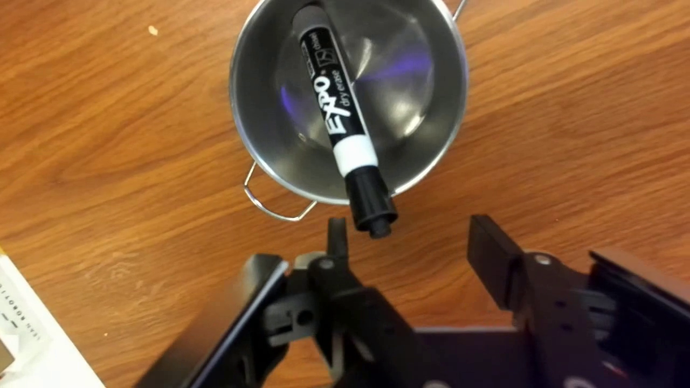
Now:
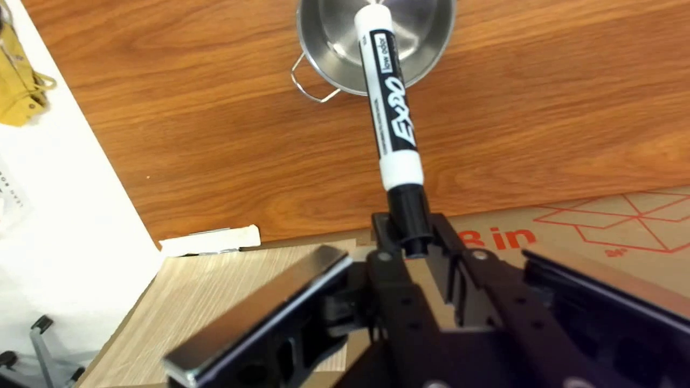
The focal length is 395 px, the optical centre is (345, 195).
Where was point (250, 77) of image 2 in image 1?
[209, 193]
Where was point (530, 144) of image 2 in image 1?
[610, 222]
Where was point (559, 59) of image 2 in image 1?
[628, 102]
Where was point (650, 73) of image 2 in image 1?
out of view
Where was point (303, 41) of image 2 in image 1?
[251, 142]
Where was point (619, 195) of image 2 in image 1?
out of view
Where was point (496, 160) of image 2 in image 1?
[564, 252]
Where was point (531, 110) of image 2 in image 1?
[601, 177]
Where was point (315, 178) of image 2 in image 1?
hidden
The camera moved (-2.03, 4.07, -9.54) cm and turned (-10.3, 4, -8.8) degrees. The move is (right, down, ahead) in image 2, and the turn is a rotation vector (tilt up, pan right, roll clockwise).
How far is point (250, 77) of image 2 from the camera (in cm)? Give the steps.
In image 1: (209, 193)
Lens distortion: small
Without the rotation = (209, 193) rotated by (10.3, -4, 8.8) degrees = (182, 96)
Parallax in x = 182 − 250 = -68 px
Pixels from centre = 182 − 345 = -163 px
Depth = (focal length × move right − pixels from centre × move ahead) ÷ parallax = (395 × (-2.03) − (-163) × (-9.54)) ÷ (-68) = (-801.85 − 1555.02) ÷ (-68) = -2356.87 ÷ (-68) = 34.7 cm
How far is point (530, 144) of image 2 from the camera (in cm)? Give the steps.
In image 1: (610, 222)
Lens distortion: small
Without the rotation = (610, 222) rotated by (10.3, -4, 8.8) degrees = (569, 188)
Parallax in y = 188 − 144 = 44 px
Pixels from centre = 188 − 195 = -7 px
Depth = (focal length × move down − pixels from centre × move ahead) ÷ parallax = (395 × 4.07 − (-7) × (-9.54)) ÷ 44 = (1607.65 − 66.78) ÷ 44 = 1540.87 ÷ 44 = 35.0 cm
